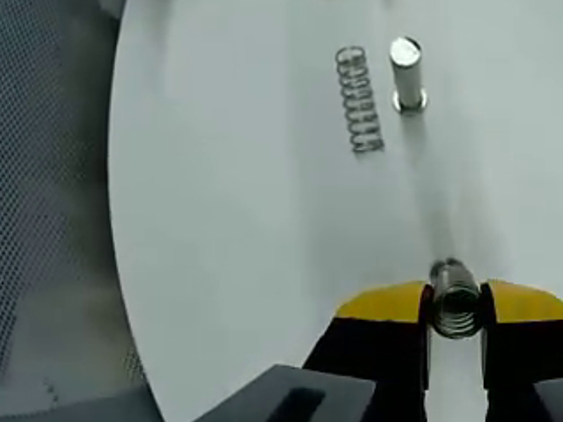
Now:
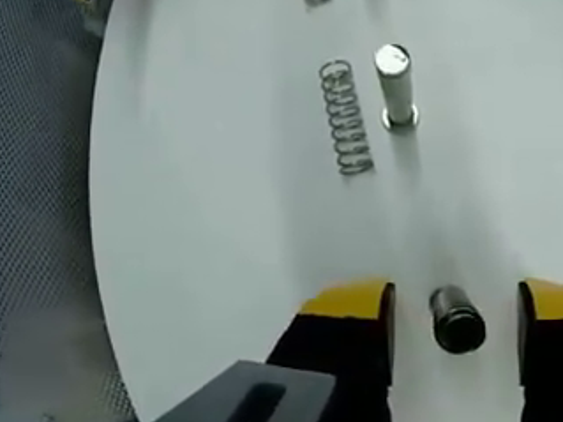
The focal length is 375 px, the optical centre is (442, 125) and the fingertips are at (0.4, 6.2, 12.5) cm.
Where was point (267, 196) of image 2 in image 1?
[283, 173]
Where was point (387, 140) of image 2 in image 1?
[397, 122]
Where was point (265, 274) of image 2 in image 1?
[279, 249]
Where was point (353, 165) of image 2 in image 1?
[365, 144]
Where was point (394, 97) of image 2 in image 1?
[405, 85]
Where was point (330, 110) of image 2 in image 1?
[345, 93]
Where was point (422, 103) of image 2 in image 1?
[431, 88]
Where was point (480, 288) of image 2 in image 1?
[480, 267]
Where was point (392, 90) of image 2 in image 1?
[404, 79]
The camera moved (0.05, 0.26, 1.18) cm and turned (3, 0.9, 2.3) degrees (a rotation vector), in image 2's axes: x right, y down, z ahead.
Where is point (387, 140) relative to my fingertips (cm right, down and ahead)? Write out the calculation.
Same point in image 1: (397, 122)
Lens distortion: small
With the camera's turn undone = (397, 122) rotated by (-3, -0.9, -2.3) degrees = (391, 144)
Disparity in x = 391 - 387 = 4 px, too small to triangulate
Depth: about 16.9 cm
Right of the camera = (x - centre x) * depth / focal length = (387 - 442) * 16.9 / 375 = -2.5 cm
Down from the camera = (y - centre y) * depth / focal length = (140 - 125) * 16.9 / 375 = 0.7 cm
Offset = (right, down, depth) - fingertips = (-2.5, 0.7, 16.9) - (0.4, 6.2, 12.5) = (-2.9, -5.5, 4.4) cm
Between the fingers? no
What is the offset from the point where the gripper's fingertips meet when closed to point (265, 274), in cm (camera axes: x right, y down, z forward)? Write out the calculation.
Same point in image 1: (279, 249)
Lens distortion: too large to triangulate
Depth: about 14.5 cm
Right of the camera: about -7.9 cm
Down from the camera: about 6.7 cm
Offset = (right, down, depth) - fingertips = (-7.9, 6.7, 14.5) - (0.4, 6.2, 12.5) = (-8.3, 0.5, 2.0) cm
Between the fingers? no
